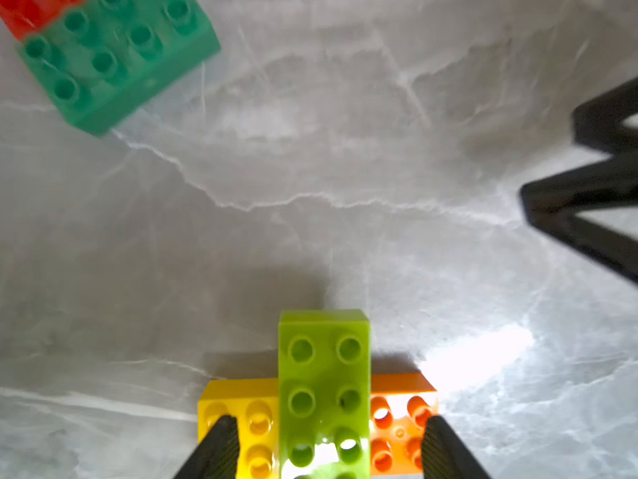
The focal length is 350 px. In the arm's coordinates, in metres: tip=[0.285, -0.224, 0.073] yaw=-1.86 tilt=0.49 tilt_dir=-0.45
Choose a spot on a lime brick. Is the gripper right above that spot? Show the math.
Lime brick: pixel (324, 401)
Where the gripper would land: (323, 400)
Error right in the image ≈ -0.001 m
Error up in the image ≈ 0.000 m
Image right, in the arm's axes = (cos(yaw), sin(yaw)) = (cos(-1.86), sin(-1.86)) = (-0.285, -0.958)
Image up, in the arm's axes = (-sin(yaw), cos(yaw)) = (0.958, -0.285)
Move = error right × image right + error up × image up = -0.001 × (-0.285, -0.958) + 0.000 × (0.958, -0.285) = (0.000, 0.001) m
Goal = tip + move = (0.285, -0.224) + (0.000, 0.001) = (0.285, -0.223) m
Distance to move = √(0.000² + 0.001²) = 0.001 m
Lined up (within 0.02 m)? 0.001 < 0.02, so yes
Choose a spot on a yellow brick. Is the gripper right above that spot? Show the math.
Yellow brick: pixel (259, 435)
Where the gripper would land: (323, 400)
Error right in the image ≈ -0.024 m
Error up in the image ≈ -0.019 m
Image right, in the arm's axes = (cos(yaw), sin(yaw)) = (cos(-1.86), sin(-1.86)) = (-0.285, -0.958)
Image up, in the arm's axes = (-sin(yaw), cos(yaw)) = (0.958, -0.285)
Move = error right × image right + error up × image up = -0.024 × (-0.285, -0.958) + (-0.019) × (0.958, -0.285) = (-0.011, 0.028) m
Goal = tip + move = (0.285, -0.224) + (-0.011, 0.028) = (0.274, -0.196) m
Distance to move = √((-0.011)² + 0.028²) = 0.030 m
Lined up (within 0.02 m)? 0.030 ≥ 0.02, so no
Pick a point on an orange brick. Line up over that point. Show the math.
Orange brick: pixel (397, 435)
Where the gripper would land: (323, 400)
Error right in the image ≈ 0.031 m
Error up in the image ≈ -0.023 m
Image right, in the arm's axes = (cos(yaw), sin(yaw)) = (cos(-1.86), sin(-1.86)) = (-0.285, -0.958)
Image up, in the arm's axes = (-sin(yaw), cos(yaw)) = (0.958, -0.285)
Move = error right × image right + error up × image up = 0.031 × (-0.285, -0.958) + (-0.023) × (0.958, -0.285) = (-0.031, -0.023) m
Goal = tip + move = (0.285, -0.224) + (-0.031, -0.023) = (0.254, -0.247) m
Distance to move = √((-0.031)² + (-0.023)²) = 0.039 m
Lined up to begin with (within 0.02 m)? 0.039 ≥ 0.02, so no
